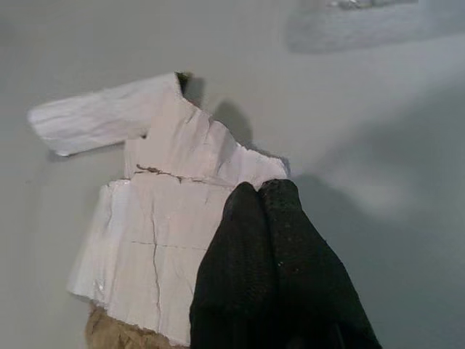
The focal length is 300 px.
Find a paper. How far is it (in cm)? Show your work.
Pixel: (154, 225)
Edge pixels: (114, 317), (225, 127)
Size in the image = √((225 − 114)² + (317 − 127)²) = 220 px
Physical size ≈ 8.1 cm
Depth = focal length × physical size / size in the image = 300 × 8.1 / 220 = 11.0 cm
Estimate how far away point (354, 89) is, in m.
0.117
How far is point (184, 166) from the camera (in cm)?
11.6
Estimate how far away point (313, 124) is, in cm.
11.6
